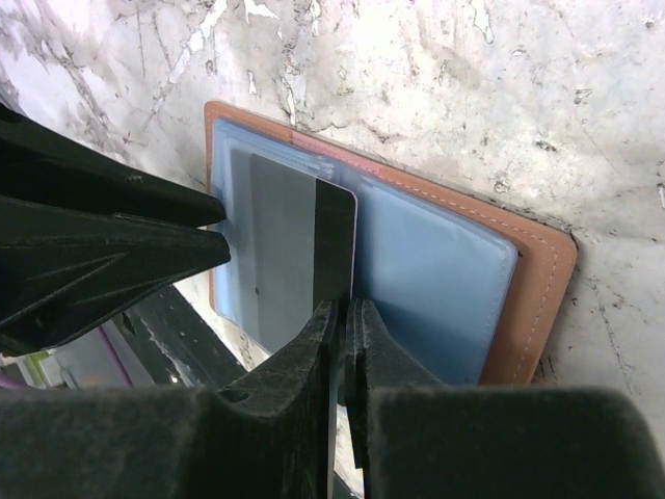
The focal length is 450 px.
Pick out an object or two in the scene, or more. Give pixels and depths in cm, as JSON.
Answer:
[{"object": "silvery grey credit card", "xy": [283, 244], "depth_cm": 16.8}]

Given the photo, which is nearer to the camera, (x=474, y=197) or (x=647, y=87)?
(x=647, y=87)

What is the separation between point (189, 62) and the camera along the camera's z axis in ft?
0.656

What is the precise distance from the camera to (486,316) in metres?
0.112

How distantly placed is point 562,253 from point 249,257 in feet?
0.410

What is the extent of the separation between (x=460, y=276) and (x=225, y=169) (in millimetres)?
110

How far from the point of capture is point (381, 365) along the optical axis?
0.288ft

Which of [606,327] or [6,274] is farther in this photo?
[6,274]

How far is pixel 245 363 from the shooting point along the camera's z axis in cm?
24.6

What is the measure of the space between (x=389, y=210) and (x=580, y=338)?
6.0cm

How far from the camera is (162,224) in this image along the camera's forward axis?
16.9 centimetres

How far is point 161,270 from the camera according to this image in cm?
17.7

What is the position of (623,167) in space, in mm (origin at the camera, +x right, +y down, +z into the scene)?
(59, -16, 86)

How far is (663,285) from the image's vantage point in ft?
0.283

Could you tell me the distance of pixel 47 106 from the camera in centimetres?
38.8

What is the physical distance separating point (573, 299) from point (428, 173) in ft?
0.161

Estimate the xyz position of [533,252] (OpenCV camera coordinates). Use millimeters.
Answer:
(48, 1, 103)
